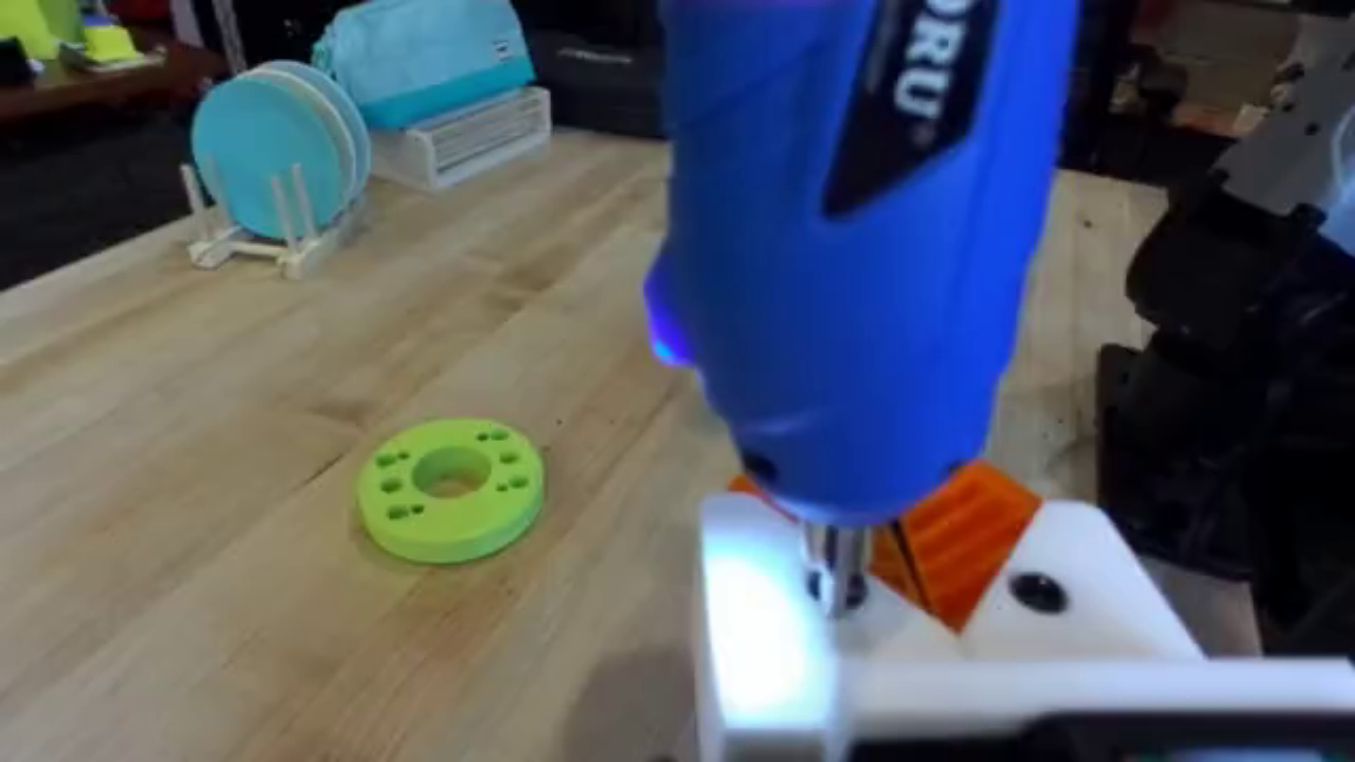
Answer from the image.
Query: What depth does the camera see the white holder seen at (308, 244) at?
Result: Approx. 587 millimetres.
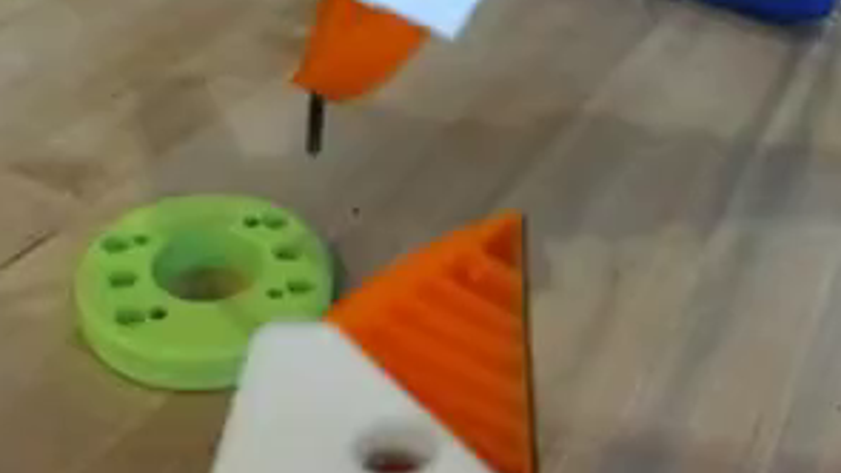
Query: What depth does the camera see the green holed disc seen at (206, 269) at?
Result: Approx. 404 millimetres.
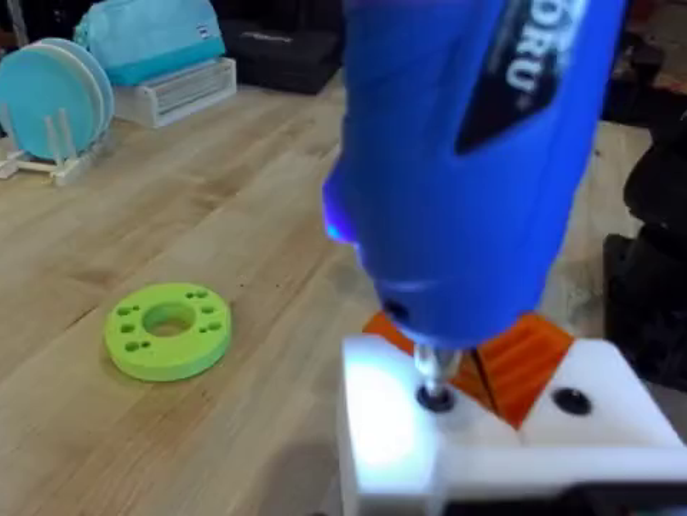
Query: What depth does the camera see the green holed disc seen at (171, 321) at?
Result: Approx. 406 millimetres.
